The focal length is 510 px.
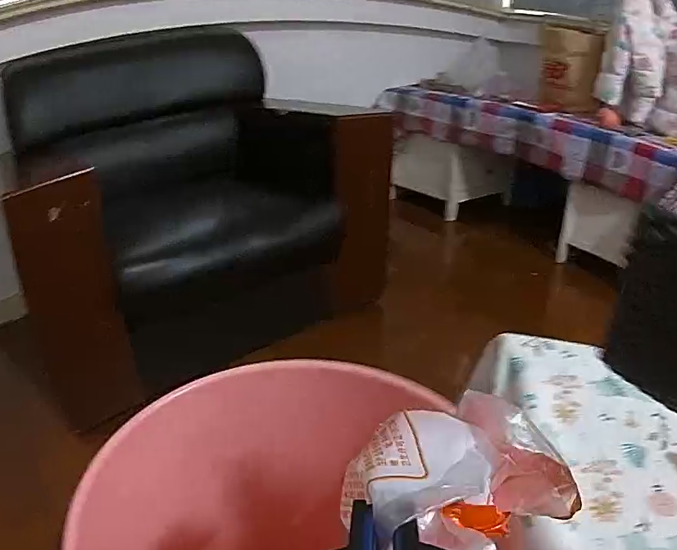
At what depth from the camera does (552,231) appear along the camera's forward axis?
2.032 metres

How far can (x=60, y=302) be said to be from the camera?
0.849 m

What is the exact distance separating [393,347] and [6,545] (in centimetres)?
100.3

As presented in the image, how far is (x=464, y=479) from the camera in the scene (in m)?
0.121

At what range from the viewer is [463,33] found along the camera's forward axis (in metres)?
2.231

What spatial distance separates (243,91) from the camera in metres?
1.495

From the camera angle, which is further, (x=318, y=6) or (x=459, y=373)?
(x=318, y=6)

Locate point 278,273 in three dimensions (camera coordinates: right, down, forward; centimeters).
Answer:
(-13.5, -0.6, 113.6)

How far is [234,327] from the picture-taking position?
1.145 meters

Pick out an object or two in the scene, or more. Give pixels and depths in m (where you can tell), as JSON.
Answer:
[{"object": "pink bucket", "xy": [184, 499], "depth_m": 0.293}, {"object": "black armchair", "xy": [208, 204], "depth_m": 1.198}, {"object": "crumpled clear plastic wrapper", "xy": [446, 470]}]

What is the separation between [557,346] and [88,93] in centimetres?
133.2

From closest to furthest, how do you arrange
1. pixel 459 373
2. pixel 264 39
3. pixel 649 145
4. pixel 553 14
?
pixel 459 373 < pixel 649 145 < pixel 264 39 < pixel 553 14

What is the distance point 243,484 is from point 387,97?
6.672 ft

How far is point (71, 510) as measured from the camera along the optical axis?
0.678 feet

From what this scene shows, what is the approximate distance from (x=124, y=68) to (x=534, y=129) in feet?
4.349

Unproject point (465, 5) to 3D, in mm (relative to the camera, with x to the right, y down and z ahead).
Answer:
(565, -1336, 2144)

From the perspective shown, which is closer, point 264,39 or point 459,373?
point 459,373

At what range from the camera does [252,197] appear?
1234mm
